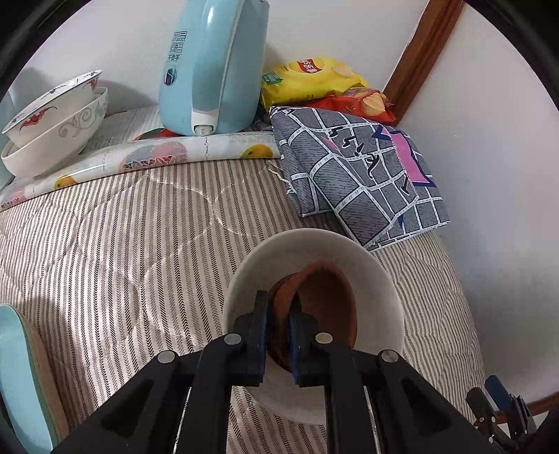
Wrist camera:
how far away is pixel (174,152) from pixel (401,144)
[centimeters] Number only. 31.6
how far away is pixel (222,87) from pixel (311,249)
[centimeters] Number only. 17.1
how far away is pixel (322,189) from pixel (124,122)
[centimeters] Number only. 32.2
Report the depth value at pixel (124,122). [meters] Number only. 0.239
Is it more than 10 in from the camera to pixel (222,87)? no
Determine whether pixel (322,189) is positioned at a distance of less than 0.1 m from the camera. no
